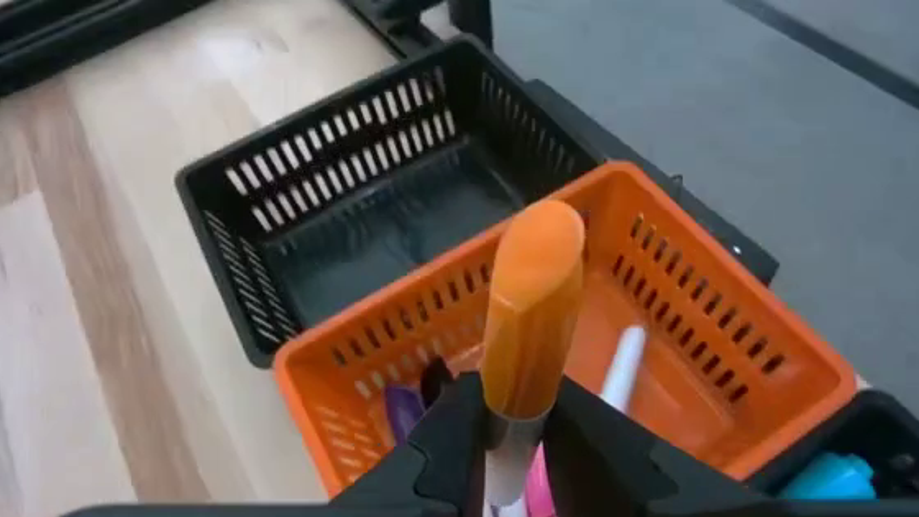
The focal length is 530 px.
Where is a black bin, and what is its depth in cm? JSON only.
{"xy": [363, 186], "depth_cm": 28.1}
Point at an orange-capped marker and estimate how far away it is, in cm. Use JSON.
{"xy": [537, 269], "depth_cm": 6.9}
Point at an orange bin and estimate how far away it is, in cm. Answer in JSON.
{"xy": [745, 379], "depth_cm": 19.5}
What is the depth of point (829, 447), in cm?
16.2
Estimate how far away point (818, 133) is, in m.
1.316
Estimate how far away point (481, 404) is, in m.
0.088
